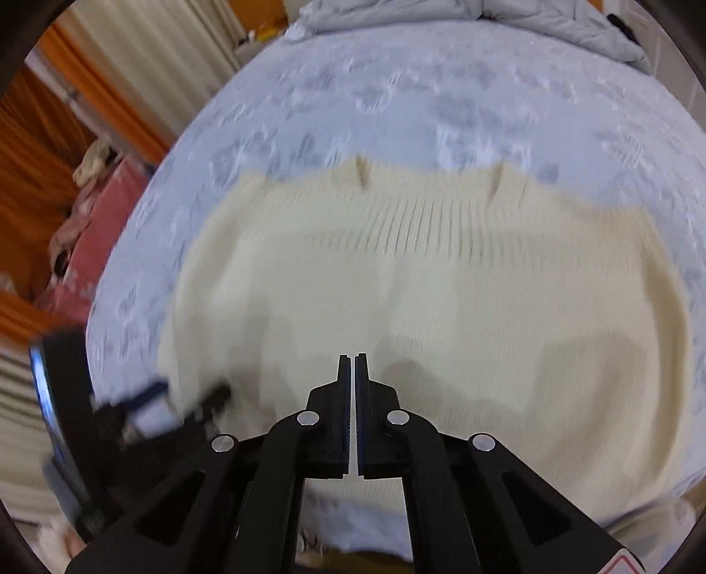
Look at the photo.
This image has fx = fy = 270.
A straight line from the vest located at (441, 282) to point (180, 145) would be 66.1 cm long.
distance from point (245, 276) to point (455, 285) is roughly 17.0 cm
Along the camera's viewing axis, point (413, 338) is 17.8 cm out.
Measured from the camera, the vest located at (441, 282) is 18.8 cm away.
From the lens, point (245, 276) is about 22.2 cm away.
In this image, the depth of point (363, 453) is roughly 6.9 cm.
As far as I can tell, point (180, 145) is 48.0 cm from the camera.
Seen from the camera, point (441, 387) lies at a depth of 16.3 cm.
